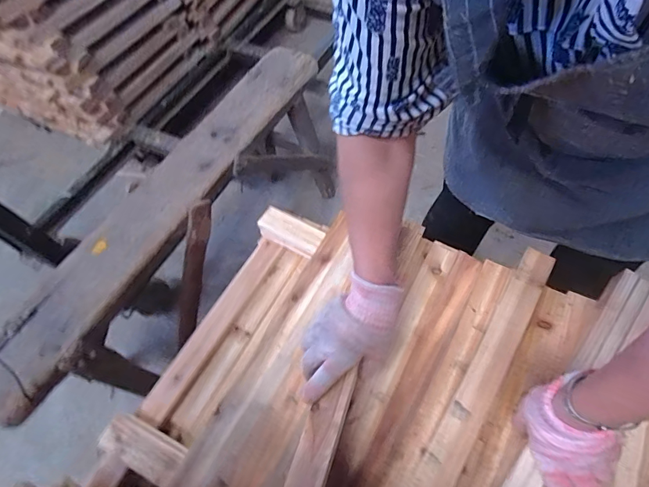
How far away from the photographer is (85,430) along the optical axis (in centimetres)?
106.4

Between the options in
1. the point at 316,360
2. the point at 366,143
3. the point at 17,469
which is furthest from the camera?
the point at 17,469

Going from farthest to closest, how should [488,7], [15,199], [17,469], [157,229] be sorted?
[15,199] > [17,469] > [157,229] > [488,7]

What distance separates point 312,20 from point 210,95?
0.683m

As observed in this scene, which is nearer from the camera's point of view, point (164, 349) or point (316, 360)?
point (316, 360)

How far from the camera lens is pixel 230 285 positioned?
2.255 feet

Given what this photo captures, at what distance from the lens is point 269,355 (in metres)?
0.569

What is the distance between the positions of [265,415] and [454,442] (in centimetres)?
24.4

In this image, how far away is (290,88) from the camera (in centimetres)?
98.4

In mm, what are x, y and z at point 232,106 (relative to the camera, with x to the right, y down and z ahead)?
(-217, -327, 949)

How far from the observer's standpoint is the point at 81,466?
1.008 meters

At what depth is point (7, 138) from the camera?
5.345 ft

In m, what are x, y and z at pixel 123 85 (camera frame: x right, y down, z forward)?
(-0.624, -0.494, 1.258)

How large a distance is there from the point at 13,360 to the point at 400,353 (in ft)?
2.029

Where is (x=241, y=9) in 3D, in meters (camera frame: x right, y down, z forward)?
(-0.332, -0.946, 1.600)

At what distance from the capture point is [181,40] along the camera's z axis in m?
1.405

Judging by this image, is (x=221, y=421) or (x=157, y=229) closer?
(x=221, y=421)

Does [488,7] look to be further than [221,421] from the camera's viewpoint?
No

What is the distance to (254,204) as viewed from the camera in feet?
4.579

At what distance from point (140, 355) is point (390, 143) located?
1.059 metres

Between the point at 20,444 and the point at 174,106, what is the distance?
44.53 inches

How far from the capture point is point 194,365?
635mm

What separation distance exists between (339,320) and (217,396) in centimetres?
27.1
